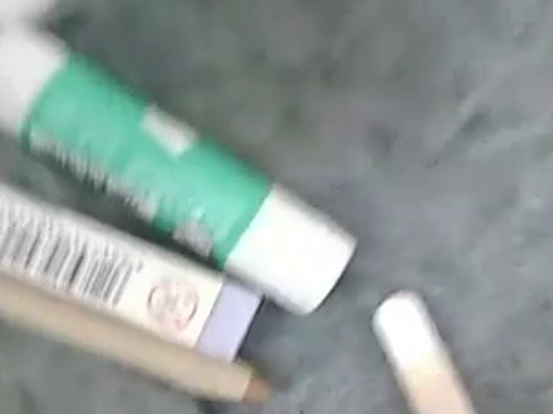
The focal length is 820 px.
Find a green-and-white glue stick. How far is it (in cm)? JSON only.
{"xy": [28, 87], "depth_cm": 16.2}
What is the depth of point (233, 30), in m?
0.180
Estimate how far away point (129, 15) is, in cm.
17.7
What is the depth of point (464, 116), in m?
0.191
